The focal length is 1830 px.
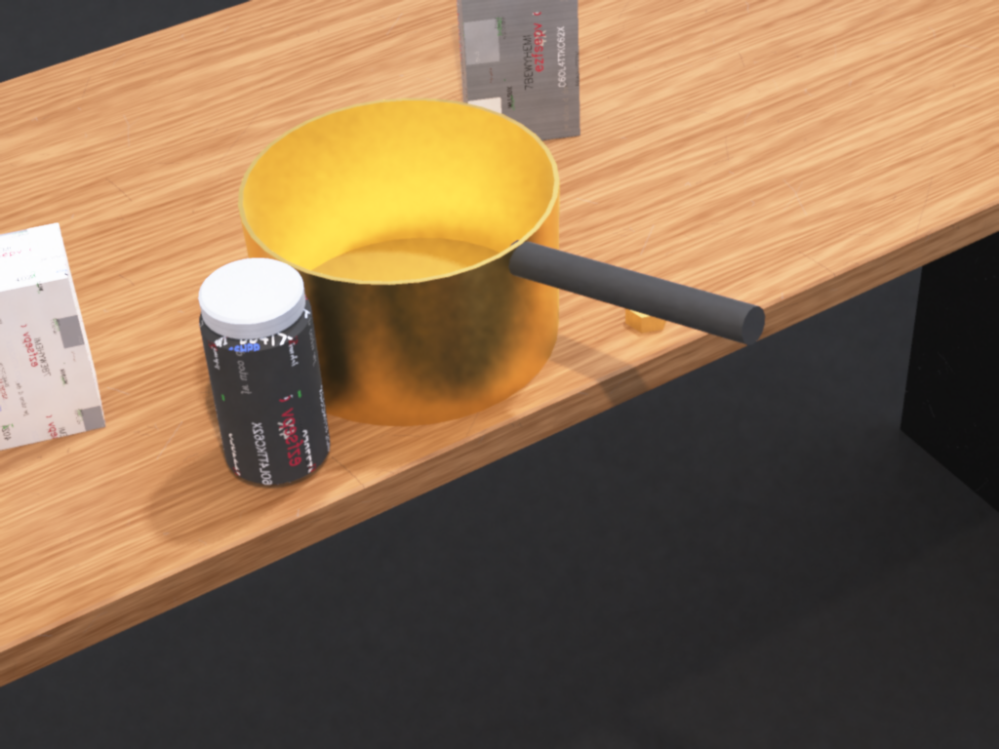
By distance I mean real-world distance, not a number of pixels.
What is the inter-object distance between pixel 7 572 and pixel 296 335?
0.721ft

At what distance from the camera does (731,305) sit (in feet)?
3.24

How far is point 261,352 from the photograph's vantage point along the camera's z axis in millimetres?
1029

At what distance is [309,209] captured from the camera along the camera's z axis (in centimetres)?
123.0

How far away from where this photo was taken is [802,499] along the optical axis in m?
2.40

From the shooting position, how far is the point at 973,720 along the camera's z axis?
83.48 inches

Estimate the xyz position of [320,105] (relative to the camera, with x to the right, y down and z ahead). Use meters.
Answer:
(-0.139, -0.209, 1.422)

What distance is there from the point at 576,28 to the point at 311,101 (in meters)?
0.23

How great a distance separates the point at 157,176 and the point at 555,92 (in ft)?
0.99

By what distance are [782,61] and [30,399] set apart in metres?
0.66

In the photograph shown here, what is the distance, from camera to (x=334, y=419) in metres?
1.15

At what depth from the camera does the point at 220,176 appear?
1.35 metres

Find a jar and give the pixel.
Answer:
(263, 371)

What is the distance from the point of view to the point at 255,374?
103.8 centimetres

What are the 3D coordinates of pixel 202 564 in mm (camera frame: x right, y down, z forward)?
(-173, 110, 1063)

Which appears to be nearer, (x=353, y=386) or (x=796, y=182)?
(x=353, y=386)

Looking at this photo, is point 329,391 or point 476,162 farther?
point 476,162

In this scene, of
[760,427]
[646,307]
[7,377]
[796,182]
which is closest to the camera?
[646,307]
